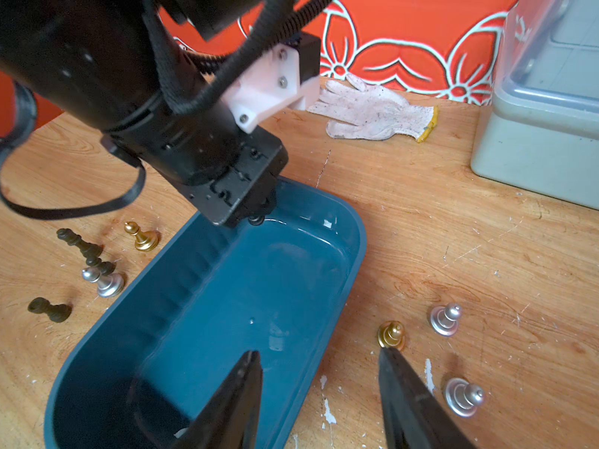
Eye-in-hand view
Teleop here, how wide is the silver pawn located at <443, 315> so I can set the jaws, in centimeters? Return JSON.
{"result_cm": 2.6}
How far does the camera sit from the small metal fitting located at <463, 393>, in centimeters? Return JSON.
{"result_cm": 19.5}
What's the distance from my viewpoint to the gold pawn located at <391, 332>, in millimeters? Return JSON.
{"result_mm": 207}
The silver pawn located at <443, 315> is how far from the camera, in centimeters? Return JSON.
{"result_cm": 23.1}
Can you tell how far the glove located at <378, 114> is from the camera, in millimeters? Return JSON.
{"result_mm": 410}
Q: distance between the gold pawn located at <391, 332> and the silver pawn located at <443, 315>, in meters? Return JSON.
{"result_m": 0.060}
